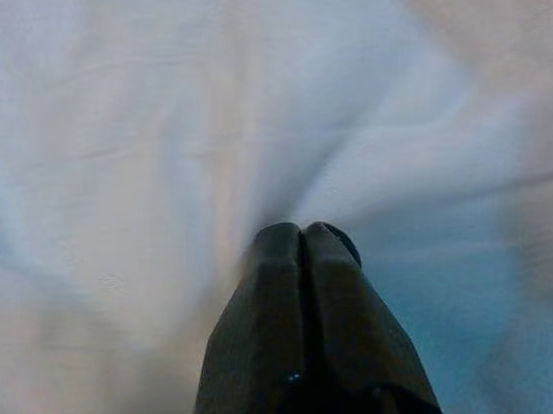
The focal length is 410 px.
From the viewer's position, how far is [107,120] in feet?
0.343

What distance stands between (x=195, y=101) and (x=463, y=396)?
3.44 inches

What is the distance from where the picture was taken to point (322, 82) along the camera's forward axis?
98 mm

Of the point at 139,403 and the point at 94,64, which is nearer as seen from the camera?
the point at 139,403

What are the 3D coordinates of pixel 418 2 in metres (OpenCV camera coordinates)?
(0.034, -0.049, 0.098)

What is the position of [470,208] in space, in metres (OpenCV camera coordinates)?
(0.043, 0.000, 0.092)

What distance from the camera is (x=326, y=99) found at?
0.322 feet

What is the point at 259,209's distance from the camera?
0.099 meters

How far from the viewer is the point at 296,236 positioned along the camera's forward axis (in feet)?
0.311

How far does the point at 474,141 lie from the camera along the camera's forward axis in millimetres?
92

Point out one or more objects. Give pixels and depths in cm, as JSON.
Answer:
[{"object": "white sheet", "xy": [141, 119], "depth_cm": 10.4}]

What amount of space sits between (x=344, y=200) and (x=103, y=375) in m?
0.068

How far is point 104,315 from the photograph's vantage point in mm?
94

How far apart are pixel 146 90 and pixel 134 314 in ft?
0.186

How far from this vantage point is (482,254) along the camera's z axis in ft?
0.297

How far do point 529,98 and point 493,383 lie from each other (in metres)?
0.061
